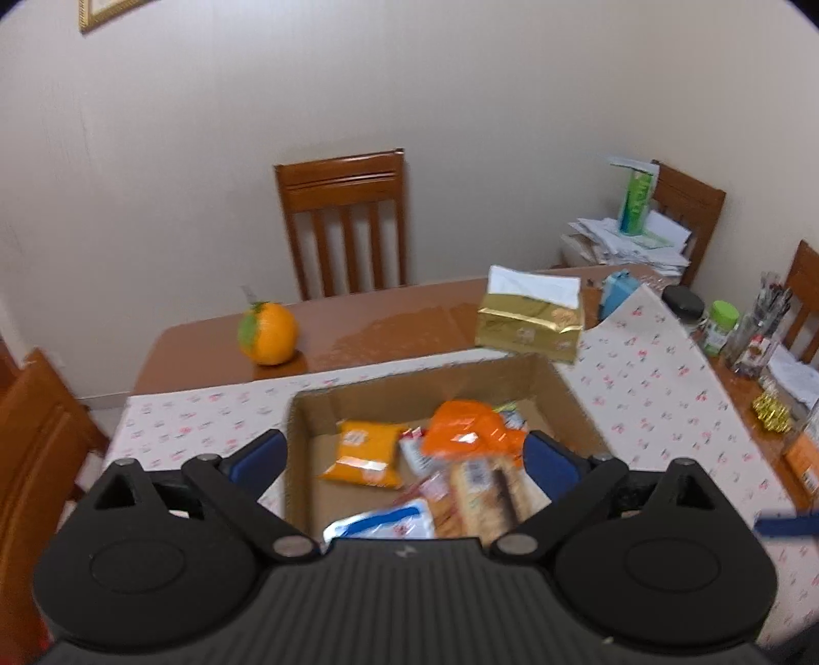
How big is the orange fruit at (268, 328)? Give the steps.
Real size ≈ 7.8 cm
Opposite edges: (263, 365), (272, 303)
Size in the image = √((272 - 263)² + (365 - 303)²) = 63 px
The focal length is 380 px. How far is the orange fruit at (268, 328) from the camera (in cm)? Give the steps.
Distance from the camera = focal length × real size / size in the image = 380 × 7.8 / 63 = 47.0 cm
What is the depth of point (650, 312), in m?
0.438
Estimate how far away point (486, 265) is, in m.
1.359
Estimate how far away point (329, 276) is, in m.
1.169
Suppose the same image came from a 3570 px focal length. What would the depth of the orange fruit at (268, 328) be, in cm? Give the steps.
Distance from the camera = focal length × real size / size in the image = 3570 × 7.8 / 63 = 442.0 cm
